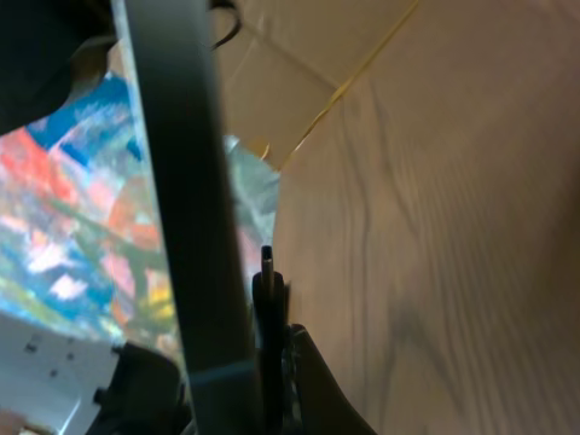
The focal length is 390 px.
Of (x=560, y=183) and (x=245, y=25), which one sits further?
(x=245, y=25)

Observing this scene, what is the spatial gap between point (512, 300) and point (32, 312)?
1.53 metres

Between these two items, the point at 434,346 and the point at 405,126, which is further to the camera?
the point at 405,126

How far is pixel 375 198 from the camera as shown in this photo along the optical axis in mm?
440

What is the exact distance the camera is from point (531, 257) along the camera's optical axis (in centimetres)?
24.8

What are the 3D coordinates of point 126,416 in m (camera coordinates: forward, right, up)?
(0.302, -0.131, -0.159)

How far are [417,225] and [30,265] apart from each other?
121.9 centimetres

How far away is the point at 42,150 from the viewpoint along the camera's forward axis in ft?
2.83

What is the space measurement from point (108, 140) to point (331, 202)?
0.57m

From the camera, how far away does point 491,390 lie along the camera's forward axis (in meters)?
0.23

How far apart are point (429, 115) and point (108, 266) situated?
1013 millimetres

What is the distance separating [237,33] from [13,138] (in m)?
0.59

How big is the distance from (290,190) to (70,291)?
931mm

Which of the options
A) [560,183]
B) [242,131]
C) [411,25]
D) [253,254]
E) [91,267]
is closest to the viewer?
[560,183]

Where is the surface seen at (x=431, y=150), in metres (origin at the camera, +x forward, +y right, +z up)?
(0.392, 0.137, 0.065)

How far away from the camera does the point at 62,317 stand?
1.33m

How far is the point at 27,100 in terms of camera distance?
175 millimetres

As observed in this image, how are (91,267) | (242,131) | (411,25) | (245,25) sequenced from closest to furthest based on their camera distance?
(411,25) → (245,25) → (242,131) → (91,267)

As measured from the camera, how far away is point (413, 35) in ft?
1.87

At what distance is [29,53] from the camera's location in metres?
0.17

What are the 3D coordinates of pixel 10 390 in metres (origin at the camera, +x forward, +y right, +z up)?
(0.270, -0.205, -0.127)

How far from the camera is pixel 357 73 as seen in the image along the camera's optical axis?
692 millimetres

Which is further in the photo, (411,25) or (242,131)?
(242,131)
